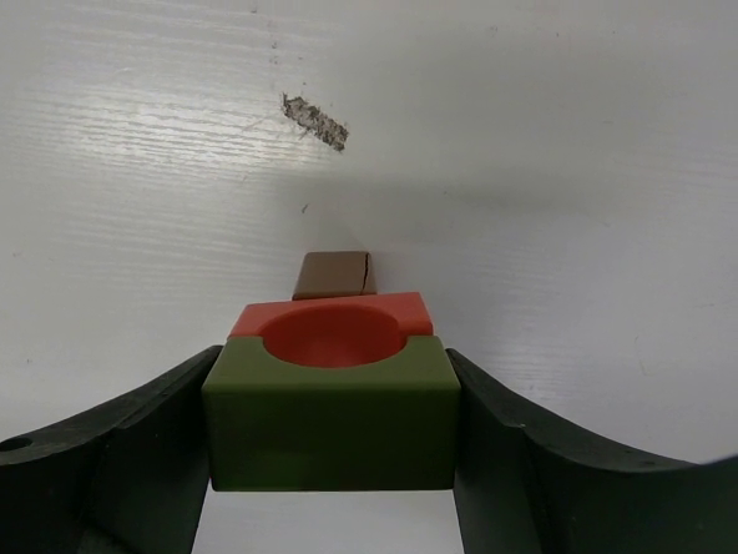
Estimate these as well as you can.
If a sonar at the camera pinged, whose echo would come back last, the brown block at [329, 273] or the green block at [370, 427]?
the brown block

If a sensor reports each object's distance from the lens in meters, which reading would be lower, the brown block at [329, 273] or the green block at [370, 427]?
the green block

